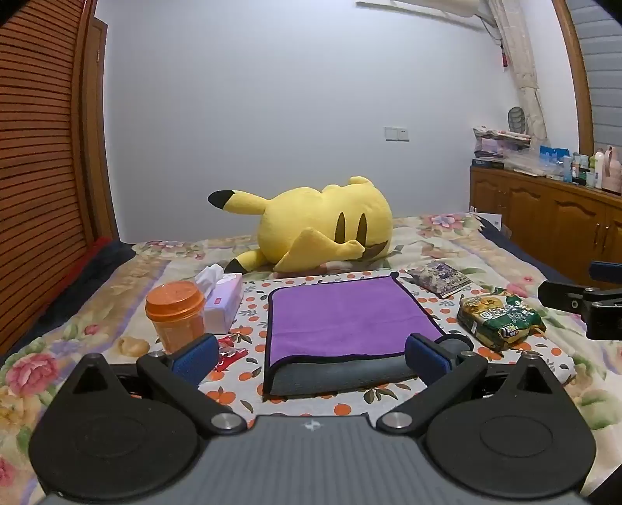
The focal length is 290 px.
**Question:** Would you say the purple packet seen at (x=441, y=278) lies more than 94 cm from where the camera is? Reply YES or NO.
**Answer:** NO.

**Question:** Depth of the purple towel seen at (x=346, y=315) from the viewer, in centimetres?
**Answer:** 53.3

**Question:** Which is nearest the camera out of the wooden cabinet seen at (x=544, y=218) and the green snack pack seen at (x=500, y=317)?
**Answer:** green snack pack

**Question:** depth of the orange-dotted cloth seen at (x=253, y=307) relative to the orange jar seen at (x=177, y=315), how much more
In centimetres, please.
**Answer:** 27.0

